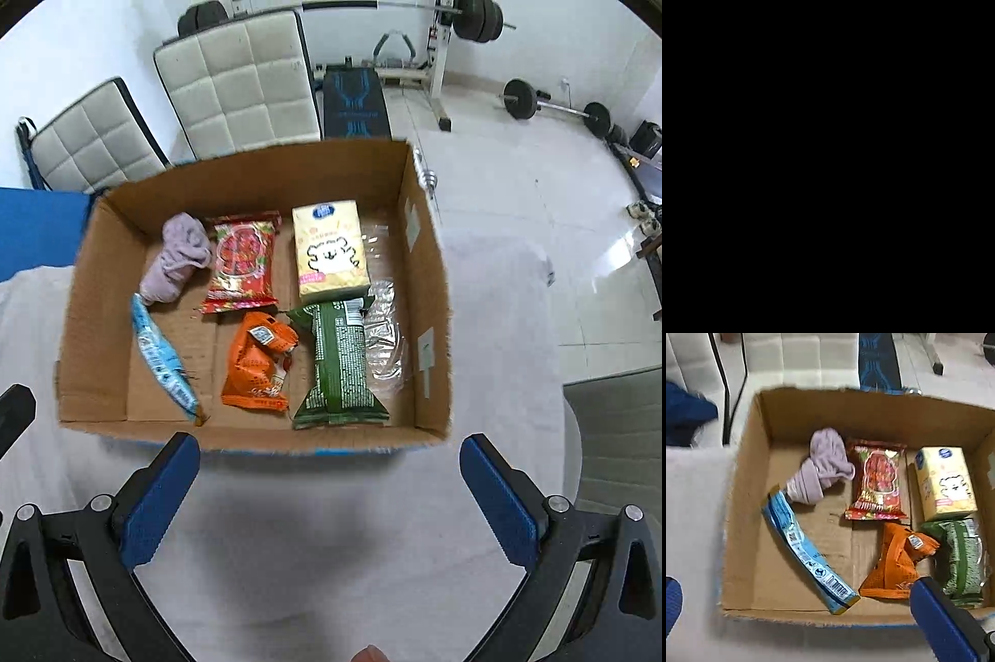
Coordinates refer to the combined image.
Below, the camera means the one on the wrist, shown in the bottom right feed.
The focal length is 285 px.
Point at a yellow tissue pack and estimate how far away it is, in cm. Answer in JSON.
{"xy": [947, 483], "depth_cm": 29.6}
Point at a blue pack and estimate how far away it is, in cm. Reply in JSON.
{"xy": [806, 552], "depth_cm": 30.3}
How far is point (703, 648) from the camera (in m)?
0.28
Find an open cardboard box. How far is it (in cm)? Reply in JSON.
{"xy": [742, 524], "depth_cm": 27.3}
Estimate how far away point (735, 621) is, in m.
0.29
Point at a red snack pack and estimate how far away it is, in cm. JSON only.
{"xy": [878, 480], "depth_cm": 32.9}
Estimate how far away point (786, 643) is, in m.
0.28
